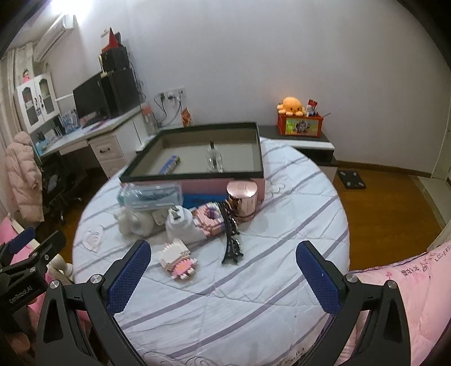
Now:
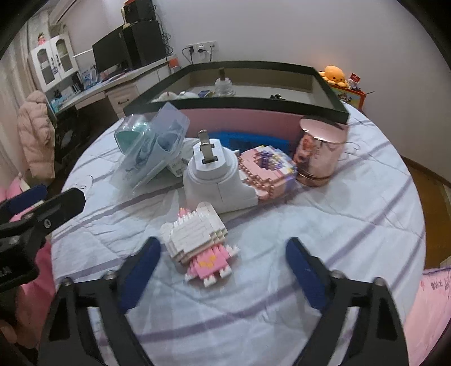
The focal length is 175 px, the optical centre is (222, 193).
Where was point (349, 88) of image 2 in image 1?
[306, 115]
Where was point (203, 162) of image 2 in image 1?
[174, 219]
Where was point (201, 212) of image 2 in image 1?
[176, 243]
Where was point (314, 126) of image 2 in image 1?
[234, 188]
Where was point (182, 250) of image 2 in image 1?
[168, 263]
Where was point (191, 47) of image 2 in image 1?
[162, 94]
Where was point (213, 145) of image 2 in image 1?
[178, 210]
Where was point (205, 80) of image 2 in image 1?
[173, 142]
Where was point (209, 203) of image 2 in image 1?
[179, 238]
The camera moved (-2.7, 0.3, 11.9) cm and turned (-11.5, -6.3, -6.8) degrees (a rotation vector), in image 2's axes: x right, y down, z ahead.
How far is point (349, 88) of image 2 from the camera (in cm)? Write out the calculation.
In image 1: (306, 115)
Lens distortion: too large to triangulate
Depth ≈ 75.4 cm
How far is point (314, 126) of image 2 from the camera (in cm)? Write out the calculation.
In image 1: (234, 188)
Lens distortion: too large to triangulate
Depth ≈ 12.4 cm
